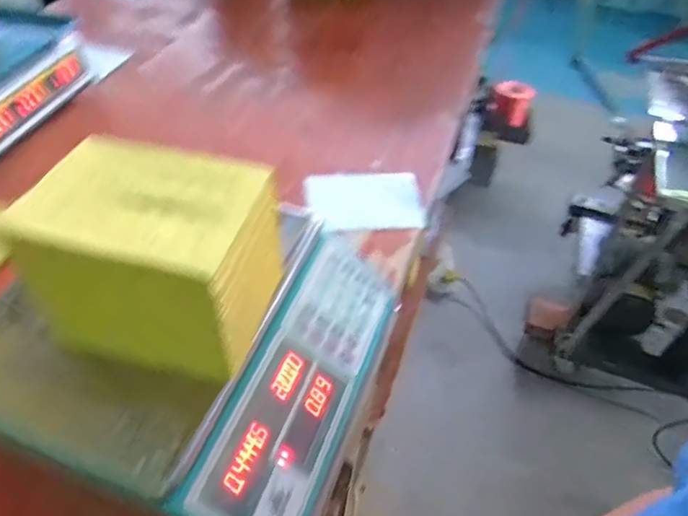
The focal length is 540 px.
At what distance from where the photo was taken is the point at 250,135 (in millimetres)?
853

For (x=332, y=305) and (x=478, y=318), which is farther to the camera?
(x=478, y=318)

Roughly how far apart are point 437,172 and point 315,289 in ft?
1.599

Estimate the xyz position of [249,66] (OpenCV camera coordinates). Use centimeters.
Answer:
(-21.7, -44.1, 123.1)

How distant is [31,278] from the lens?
1.195ft

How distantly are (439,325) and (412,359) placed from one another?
138 millimetres

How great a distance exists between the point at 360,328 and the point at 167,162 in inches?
9.37

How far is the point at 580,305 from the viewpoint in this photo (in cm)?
146.2

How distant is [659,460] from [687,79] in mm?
960

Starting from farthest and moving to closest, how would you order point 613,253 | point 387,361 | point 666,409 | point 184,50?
point 666,409 > point 613,253 > point 387,361 > point 184,50

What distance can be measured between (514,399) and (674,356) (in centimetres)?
41.6

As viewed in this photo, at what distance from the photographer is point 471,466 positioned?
4.920 ft

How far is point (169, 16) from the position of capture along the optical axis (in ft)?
4.060

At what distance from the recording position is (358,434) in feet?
3.375

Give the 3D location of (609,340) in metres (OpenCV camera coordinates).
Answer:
(0.630, 0.197, 1.314)

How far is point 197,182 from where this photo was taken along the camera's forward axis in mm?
393

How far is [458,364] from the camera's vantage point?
157.2 centimetres

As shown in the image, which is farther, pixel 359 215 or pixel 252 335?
pixel 359 215

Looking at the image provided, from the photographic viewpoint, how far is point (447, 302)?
1.700 meters

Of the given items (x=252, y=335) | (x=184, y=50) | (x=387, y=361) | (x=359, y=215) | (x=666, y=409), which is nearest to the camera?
(x=252, y=335)

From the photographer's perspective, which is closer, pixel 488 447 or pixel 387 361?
pixel 387 361

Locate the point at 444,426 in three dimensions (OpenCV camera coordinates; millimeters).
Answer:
(283, 478, 1530)

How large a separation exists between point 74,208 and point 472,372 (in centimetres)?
137.8
